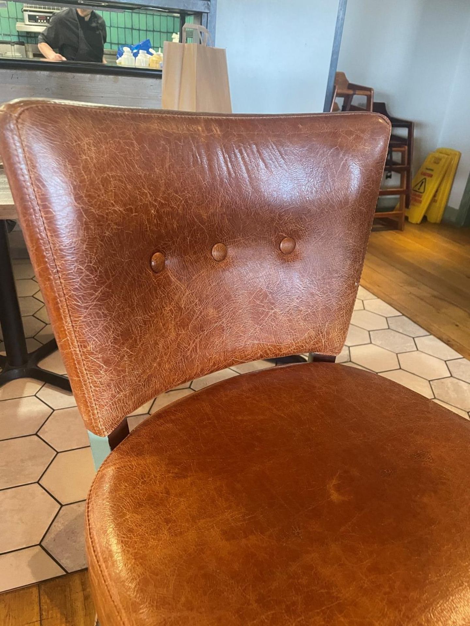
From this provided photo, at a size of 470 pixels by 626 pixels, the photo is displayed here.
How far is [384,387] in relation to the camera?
760mm

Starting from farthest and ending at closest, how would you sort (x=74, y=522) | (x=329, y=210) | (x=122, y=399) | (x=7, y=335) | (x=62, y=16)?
1. (x=62, y=16)
2. (x=7, y=335)
3. (x=74, y=522)
4. (x=329, y=210)
5. (x=122, y=399)

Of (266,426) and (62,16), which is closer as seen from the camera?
(266,426)

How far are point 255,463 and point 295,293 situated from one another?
0.29 metres

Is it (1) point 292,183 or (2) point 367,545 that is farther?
(1) point 292,183

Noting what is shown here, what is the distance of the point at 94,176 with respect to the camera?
0.51 metres

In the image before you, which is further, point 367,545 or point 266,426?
point 266,426

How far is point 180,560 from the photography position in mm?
470

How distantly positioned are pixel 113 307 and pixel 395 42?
12.8 feet

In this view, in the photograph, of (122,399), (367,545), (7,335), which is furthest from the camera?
(7,335)

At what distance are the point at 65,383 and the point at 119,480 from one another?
979mm

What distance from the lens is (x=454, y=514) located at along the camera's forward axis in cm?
54

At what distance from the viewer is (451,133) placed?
11.1 feet

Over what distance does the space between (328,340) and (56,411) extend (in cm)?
95

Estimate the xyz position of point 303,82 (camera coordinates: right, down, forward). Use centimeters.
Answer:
(28, -95, 182)

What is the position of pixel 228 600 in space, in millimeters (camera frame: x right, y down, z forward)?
(-6, 286, 439)

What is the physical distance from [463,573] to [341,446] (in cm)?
20

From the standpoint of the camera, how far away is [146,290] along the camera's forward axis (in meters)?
0.60

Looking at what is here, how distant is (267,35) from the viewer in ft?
5.55

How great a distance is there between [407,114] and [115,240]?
3.72 meters

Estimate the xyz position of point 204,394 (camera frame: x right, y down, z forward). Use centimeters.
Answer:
(-5, 13, 72)

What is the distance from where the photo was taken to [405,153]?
124 inches

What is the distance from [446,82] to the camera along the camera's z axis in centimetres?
333
